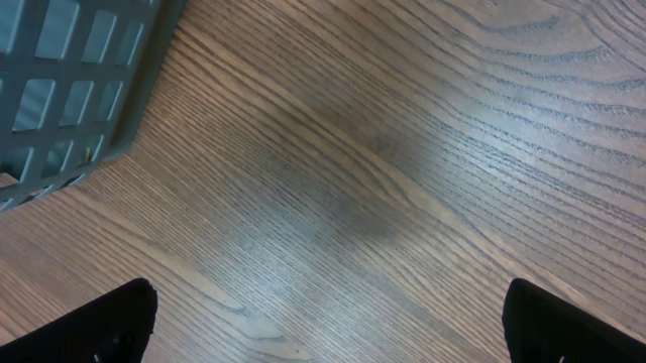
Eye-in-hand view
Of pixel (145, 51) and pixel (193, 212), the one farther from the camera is pixel (193, 212).
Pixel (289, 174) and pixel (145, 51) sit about 123 mm from each other.
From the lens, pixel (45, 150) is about 170 mm away.
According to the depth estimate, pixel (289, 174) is 240 mm from the camera.
